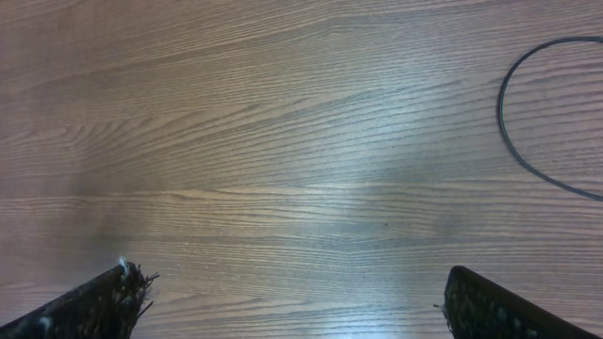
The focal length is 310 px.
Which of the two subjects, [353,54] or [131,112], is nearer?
[353,54]

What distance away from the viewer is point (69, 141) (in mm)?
537

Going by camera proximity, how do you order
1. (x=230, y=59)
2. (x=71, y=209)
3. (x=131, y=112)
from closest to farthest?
(x=230, y=59), (x=131, y=112), (x=71, y=209)

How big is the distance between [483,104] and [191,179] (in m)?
0.413

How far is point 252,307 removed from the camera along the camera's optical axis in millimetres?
454

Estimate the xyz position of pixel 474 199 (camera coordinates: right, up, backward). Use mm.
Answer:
(213, -38, -369)

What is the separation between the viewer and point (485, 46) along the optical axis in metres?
0.360

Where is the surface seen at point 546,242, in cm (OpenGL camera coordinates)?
(28.7, -8.7, -35.0)

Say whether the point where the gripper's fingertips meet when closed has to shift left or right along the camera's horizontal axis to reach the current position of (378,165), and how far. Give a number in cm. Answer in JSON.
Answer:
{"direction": "right", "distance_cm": 10.3}

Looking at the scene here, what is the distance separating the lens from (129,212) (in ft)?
1.661

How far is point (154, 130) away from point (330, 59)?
0.298m

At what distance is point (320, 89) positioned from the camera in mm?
414

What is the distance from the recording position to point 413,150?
38.6 cm

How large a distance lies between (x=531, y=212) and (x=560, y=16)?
0.732 ft

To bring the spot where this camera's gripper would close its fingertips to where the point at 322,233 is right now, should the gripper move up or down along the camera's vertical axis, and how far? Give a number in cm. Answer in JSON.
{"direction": "down", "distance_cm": 5.5}

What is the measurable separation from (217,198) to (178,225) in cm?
8.3

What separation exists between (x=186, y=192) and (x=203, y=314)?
0.193m

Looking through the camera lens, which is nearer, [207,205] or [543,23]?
[543,23]

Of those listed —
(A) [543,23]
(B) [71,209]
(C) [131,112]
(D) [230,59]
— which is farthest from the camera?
(B) [71,209]

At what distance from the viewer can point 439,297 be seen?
1.258 ft

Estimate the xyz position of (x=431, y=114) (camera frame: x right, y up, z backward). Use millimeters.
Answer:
(165, 66, -378)

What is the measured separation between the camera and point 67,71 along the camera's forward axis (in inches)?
20.99

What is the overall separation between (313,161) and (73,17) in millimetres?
495

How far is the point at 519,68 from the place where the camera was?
1.153ft

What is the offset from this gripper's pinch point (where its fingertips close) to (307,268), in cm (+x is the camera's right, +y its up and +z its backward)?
(1.2, -10.7, -33.4)

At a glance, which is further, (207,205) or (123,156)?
(123,156)

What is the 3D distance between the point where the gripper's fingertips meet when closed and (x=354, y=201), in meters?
0.322
